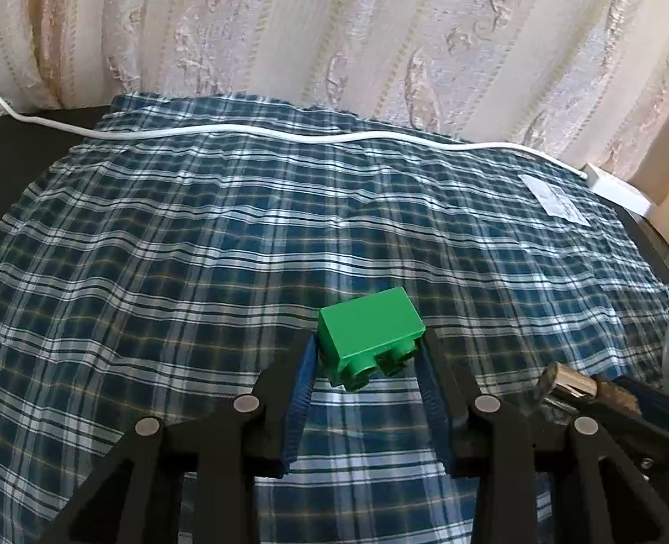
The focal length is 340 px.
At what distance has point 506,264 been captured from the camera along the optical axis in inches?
9.04

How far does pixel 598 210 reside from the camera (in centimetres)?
34.3

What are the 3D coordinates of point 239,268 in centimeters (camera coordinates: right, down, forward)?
(-5.4, -0.1, 18.6)

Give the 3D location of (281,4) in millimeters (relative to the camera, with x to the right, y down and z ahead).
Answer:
(-55, -246, 241)

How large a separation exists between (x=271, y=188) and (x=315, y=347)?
0.501 ft

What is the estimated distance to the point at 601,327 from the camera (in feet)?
0.627

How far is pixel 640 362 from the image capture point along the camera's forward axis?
0.599 ft

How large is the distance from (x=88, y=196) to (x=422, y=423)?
25.9cm

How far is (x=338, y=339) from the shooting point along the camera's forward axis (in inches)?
4.12

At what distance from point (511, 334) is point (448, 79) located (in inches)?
11.03

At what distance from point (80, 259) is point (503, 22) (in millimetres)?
418

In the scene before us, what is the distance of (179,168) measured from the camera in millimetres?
237

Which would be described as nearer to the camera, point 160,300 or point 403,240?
point 160,300

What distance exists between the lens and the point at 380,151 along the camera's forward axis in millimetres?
307

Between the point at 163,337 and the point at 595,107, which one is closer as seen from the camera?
the point at 163,337

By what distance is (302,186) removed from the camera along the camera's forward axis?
0.244m

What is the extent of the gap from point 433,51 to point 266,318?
311 millimetres

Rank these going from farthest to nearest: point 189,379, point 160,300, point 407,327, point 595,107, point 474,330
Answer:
point 595,107 > point 474,330 > point 160,300 > point 189,379 > point 407,327

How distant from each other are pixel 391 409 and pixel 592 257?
26.7 cm

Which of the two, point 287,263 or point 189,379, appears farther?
point 287,263

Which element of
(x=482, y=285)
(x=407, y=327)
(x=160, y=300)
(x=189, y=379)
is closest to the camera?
(x=407, y=327)

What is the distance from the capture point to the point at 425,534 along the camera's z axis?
10.6 centimetres

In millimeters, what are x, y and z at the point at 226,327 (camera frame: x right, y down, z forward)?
(-53, 28, 159)
